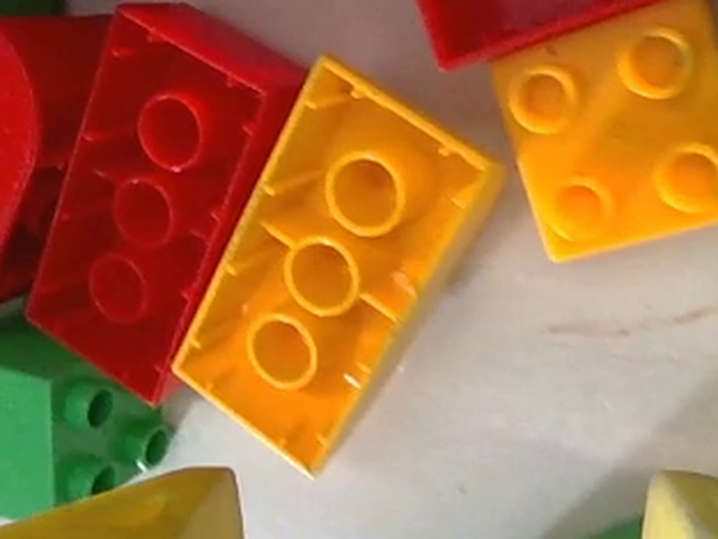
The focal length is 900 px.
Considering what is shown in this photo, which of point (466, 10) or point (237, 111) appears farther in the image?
point (237, 111)

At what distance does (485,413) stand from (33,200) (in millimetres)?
88

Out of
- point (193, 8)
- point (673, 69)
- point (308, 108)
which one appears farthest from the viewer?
point (193, 8)

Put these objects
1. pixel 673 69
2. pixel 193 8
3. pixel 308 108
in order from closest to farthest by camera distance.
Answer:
1. pixel 673 69
2. pixel 308 108
3. pixel 193 8

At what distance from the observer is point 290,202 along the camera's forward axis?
0.145 metres

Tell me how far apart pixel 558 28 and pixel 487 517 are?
0.311 feet

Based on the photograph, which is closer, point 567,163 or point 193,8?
point 567,163

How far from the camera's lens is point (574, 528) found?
0.163 metres

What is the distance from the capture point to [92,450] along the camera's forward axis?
17.7 cm

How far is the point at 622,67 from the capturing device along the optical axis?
11.4 cm

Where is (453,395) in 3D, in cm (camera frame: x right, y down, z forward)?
(1.7, 2.3, 16.6)

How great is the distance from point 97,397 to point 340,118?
7.4 cm

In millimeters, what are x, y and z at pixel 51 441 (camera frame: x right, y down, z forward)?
(-54, 30, 167)

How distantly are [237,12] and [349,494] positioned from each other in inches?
3.74

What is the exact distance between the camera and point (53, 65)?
0.151 m

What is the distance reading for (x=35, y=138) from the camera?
0.150 metres

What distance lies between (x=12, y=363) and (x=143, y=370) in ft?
0.079

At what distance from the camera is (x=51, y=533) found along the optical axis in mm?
80

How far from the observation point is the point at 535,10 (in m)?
0.120

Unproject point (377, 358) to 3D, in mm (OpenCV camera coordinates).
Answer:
(3, 14, 144)

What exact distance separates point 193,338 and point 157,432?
0.146 feet

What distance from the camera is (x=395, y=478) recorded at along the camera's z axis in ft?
0.580

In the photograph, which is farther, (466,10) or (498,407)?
(498,407)
